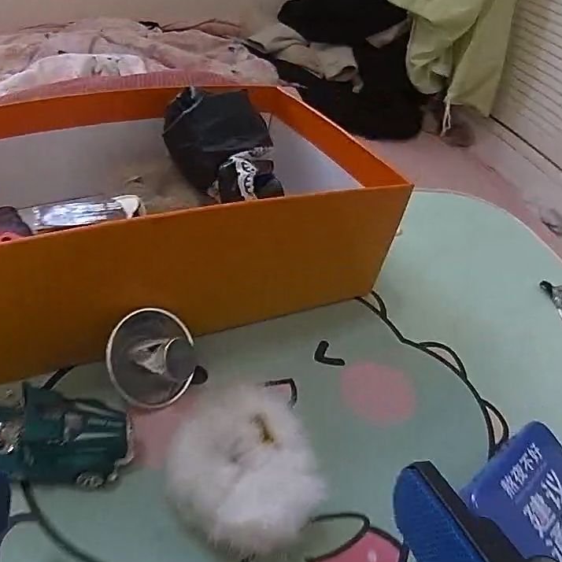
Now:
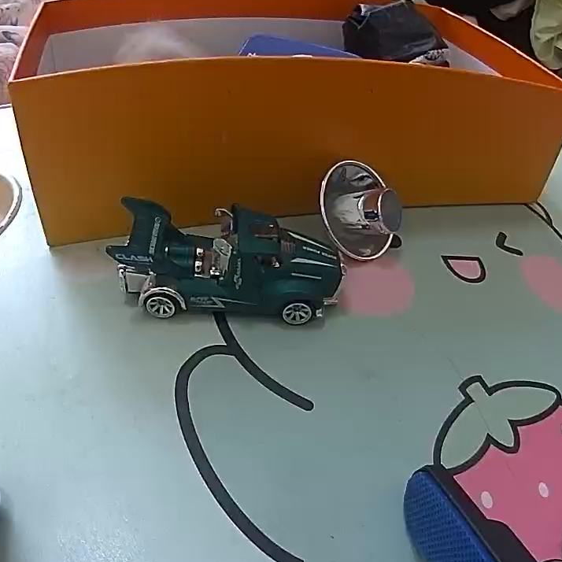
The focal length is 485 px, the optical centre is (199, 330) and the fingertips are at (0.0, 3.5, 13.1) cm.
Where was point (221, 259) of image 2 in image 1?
[13, 441]
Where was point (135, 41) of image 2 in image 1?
out of view
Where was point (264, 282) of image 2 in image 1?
[54, 458]
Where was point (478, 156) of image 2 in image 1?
[292, 273]
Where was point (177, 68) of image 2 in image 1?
out of view
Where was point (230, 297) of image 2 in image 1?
[26, 473]
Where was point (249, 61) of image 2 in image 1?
[32, 241]
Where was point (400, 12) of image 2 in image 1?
[232, 100]
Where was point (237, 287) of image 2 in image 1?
[30, 465]
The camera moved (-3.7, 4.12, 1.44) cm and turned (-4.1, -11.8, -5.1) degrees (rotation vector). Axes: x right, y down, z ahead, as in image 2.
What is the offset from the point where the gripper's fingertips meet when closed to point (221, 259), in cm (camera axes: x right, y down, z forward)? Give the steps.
Match in image 1: (13, 441)
Lens distortion: large, but it mostly cancels out here
Without the rotation = (13, 441) rotated by (4.1, 11.8, 5.1) degrees = (115, 388)
Parallax in y = 388 − 259 = 129 px
Pixels from centre = 388 − 330 = 58 px
Depth = (focal length × move down − pixels from centre × move ahead) ÷ parallax = (485 × 4.12 − 58 × 1.44) ÷ 129 = (1998.2 − 83.52) ÷ 129 = 1914.68 ÷ 129 = 14.8 cm
Right of the camera = (x − centre x) × depth ÷ focal length = (221 − 199) × 14.8 ÷ 485 = 0.7 cm
Down from the camera = (y − centre y) × depth ÷ focal length = (259 − 330) × 14.8 ÷ 485 = -2.2 cm
Offset = (right, down, depth) − fingertips = (0.7, -2.2, 14.8) − (0.0, 3.5, 13.1) = (0.7, -5.7, 1.7) cm
Would closing now pinch that exact spot? no
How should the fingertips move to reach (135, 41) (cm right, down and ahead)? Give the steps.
Match in image 1: out of view, so can't triangulate
Estimated depth ≈ 22.2 cm
Right of the camera ≈ -3.4 cm
Down from the camera ≈ -15.3 cm
Offset = (right, down, depth) − fingertips = (-3.4, -15.3, 22.2) − (0.0, 3.5, 13.1) = (-3.4, -18.8, 9.1) cm
Would closing now pinch that exact spot? no
